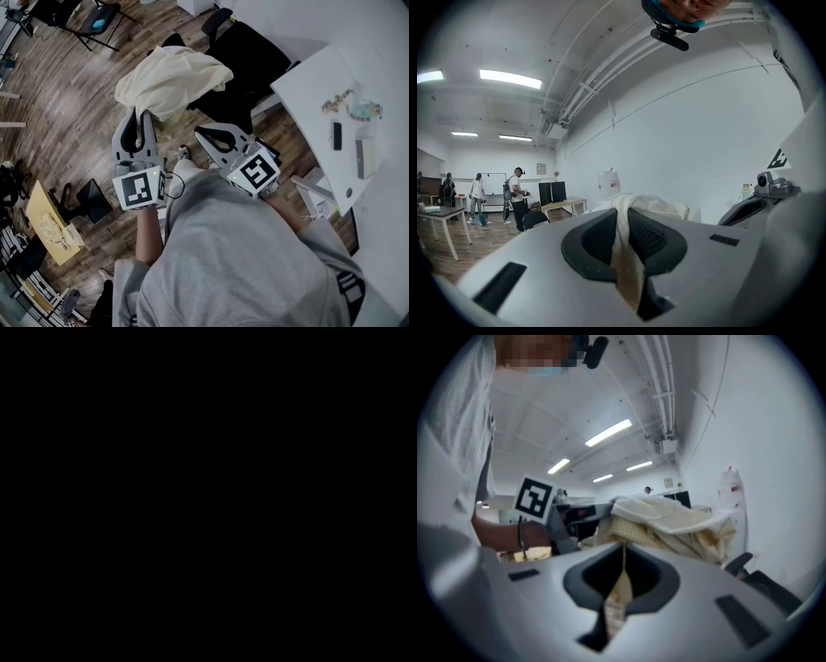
Which sits further from the lens, the spot at pixel 622,88 or the spot at pixel 667,93?
The spot at pixel 622,88
how much further is the spot at pixel 537,150 than the spot at pixel 579,184 from the cam
Roughly is fine.
1.4 m
How much distance lies between the spot at pixel 630,128 and the spot at pixel 689,119, point to point? Roughly is fine.
0.8 m
